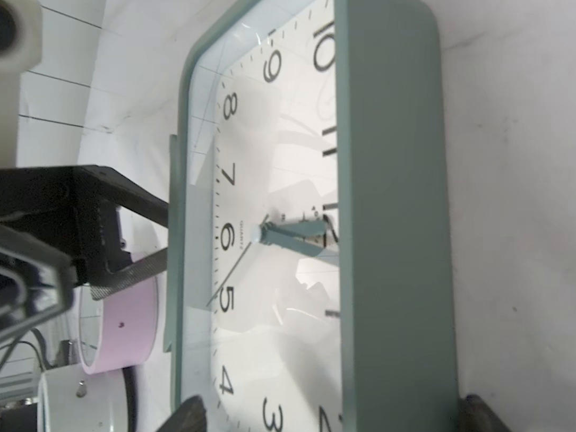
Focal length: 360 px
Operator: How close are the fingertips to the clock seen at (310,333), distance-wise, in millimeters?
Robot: 21 mm.
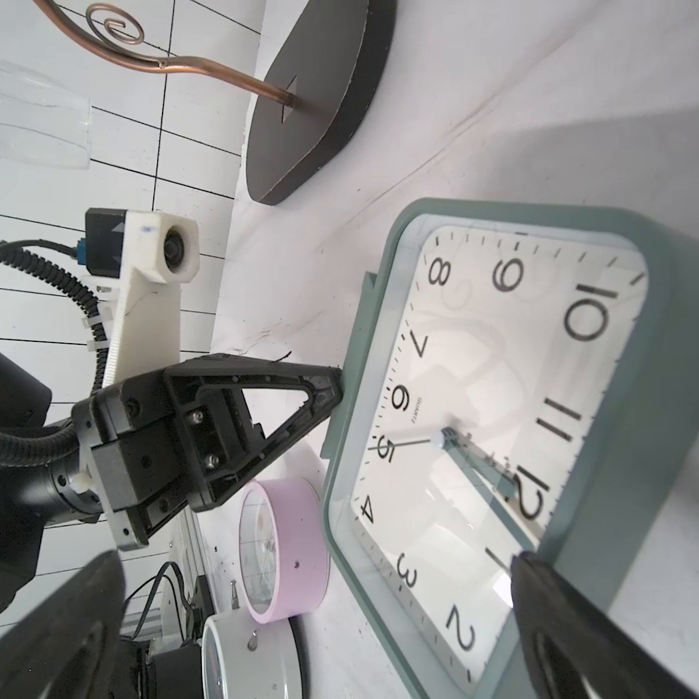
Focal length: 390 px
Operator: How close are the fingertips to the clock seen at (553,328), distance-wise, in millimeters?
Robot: 85 mm.
